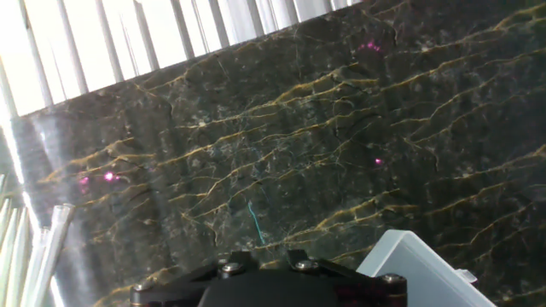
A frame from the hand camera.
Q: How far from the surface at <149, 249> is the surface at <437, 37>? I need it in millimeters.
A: 393
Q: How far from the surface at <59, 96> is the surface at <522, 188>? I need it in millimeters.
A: 521
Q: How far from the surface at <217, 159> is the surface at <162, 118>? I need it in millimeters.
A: 74
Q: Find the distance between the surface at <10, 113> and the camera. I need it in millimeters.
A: 417
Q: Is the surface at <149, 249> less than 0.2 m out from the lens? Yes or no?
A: No
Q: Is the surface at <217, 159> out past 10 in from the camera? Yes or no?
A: Yes
